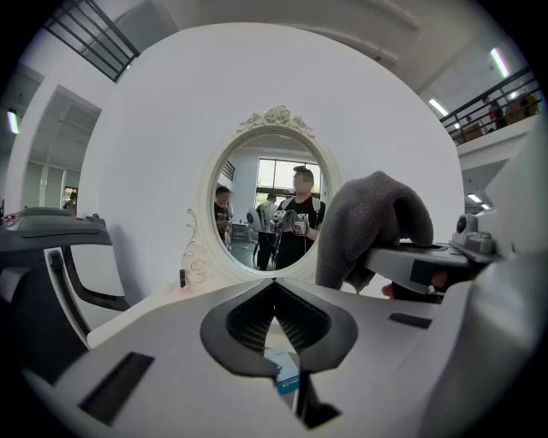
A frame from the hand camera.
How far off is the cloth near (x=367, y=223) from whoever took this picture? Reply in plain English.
About 9.8 cm from the camera.
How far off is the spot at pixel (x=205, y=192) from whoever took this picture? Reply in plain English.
About 44.7 cm from the camera.
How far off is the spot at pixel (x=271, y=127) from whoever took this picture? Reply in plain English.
About 45.6 cm from the camera.
